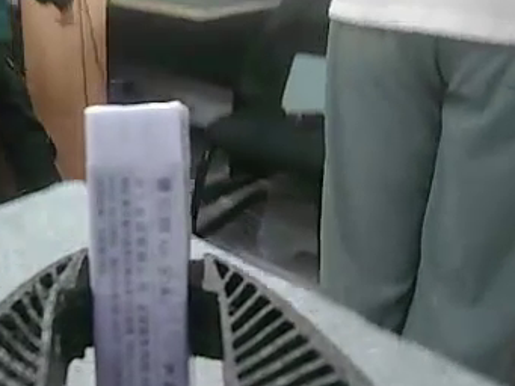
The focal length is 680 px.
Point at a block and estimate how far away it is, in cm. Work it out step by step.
Location: (141, 365)
Edge pixels: (90, 289), (187, 287)
Size in the image = sqrt((187 - 90)**2 + (289 - 287)**2) = 97 px
Real size ~ 1.7 cm
Distance from the camera = focal length * real size / size in the image = 680 * 1.7 / 97 = 11.9 cm
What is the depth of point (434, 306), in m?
0.829
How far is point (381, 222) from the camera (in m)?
0.857
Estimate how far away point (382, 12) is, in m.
0.751
